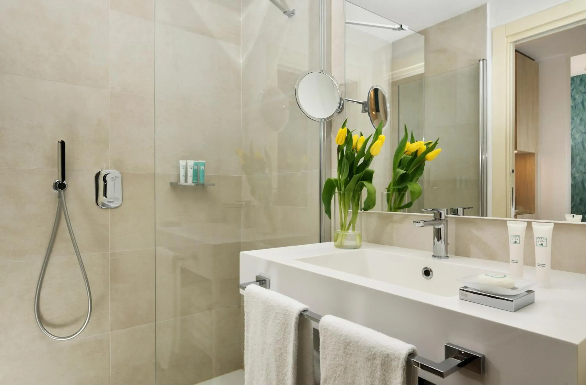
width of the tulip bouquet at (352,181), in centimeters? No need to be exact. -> That'd be about 15 cm.
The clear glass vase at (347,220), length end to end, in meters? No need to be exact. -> Roughly 0.18 m at its longest.
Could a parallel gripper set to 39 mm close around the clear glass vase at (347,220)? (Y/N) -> N
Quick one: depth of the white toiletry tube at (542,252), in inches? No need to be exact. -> 35 in, roughly.
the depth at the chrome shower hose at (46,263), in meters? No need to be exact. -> Approximately 1.64 m.
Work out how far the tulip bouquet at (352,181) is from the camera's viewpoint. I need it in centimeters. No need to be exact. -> Close to 135 cm.
